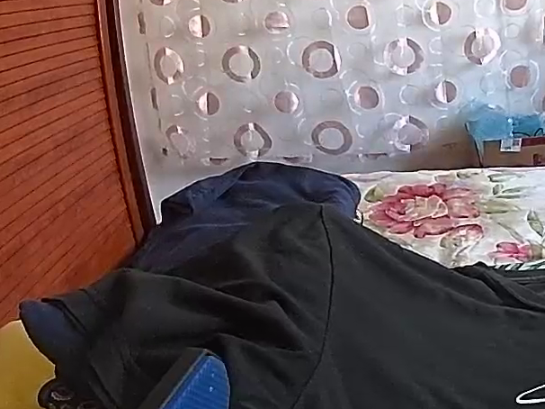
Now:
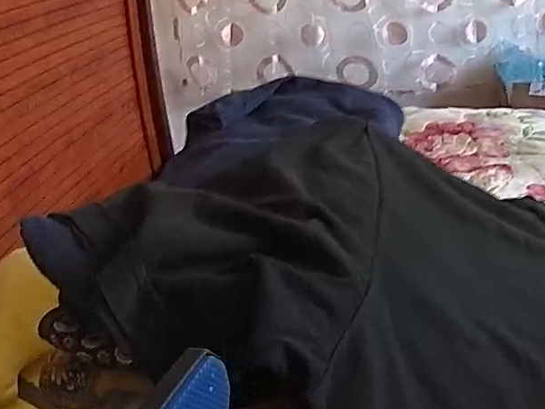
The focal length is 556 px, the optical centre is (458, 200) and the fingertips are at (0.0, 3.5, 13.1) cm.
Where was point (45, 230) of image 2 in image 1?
[41, 313]
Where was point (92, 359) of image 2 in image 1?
out of view
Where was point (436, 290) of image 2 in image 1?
[388, 357]
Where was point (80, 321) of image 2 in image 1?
[74, 390]
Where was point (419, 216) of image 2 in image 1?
[371, 290]
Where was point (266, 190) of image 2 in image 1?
[231, 274]
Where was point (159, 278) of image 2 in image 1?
[140, 354]
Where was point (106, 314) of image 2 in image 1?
[96, 385]
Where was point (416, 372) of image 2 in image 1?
out of view
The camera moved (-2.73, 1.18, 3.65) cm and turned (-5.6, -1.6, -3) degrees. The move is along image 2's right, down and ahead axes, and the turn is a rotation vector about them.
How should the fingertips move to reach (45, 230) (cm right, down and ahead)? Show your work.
Match in image 1: (41, 313)
Lens distortion: too large to triangulate
Depth ≈ 21.0 cm
Right of the camera ≈ -19.6 cm
Down from the camera ≈ 1.4 cm
From the fingertips = (right, down, depth) − fingertips = (-19.6, 1.4, 21.0) − (0.0, 3.5, 13.1) = (-19.6, -2.1, 7.9) cm
If I closed now, would that point be between the fingertips? no
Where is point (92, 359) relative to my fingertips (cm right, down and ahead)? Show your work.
Match in image 1: out of view, so can't triangulate
Depth ≈ 22.9 cm
Right of the camera ≈ -18.6 cm
Down from the camera ≈ 8.0 cm
From the fingertips = (right, down, depth) − fingertips = (-18.6, 8.0, 22.9) − (0.0, 3.5, 13.1) = (-18.6, 4.5, 9.8) cm
If I closed now, would that point be between the fingertips? no
